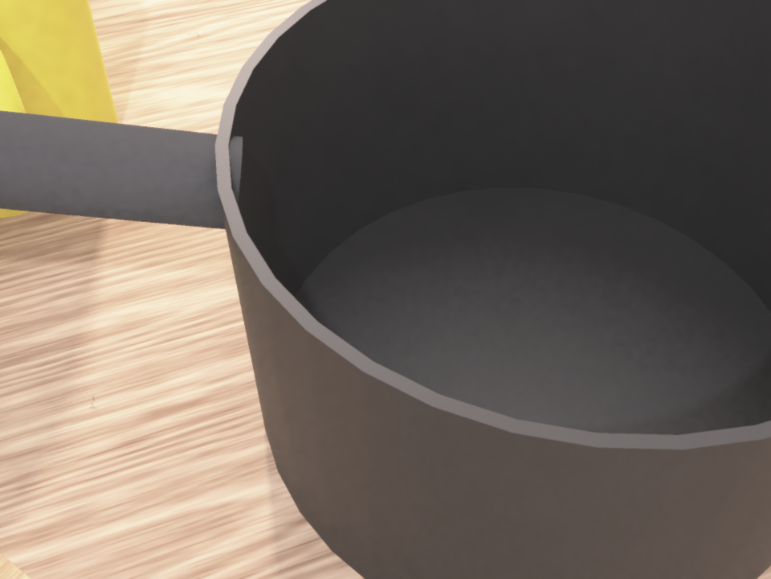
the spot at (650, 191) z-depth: 333 mm
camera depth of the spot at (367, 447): 203 mm
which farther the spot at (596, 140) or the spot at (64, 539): The spot at (596, 140)
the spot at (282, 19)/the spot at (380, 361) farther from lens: The spot at (282, 19)
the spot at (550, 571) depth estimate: 212 mm
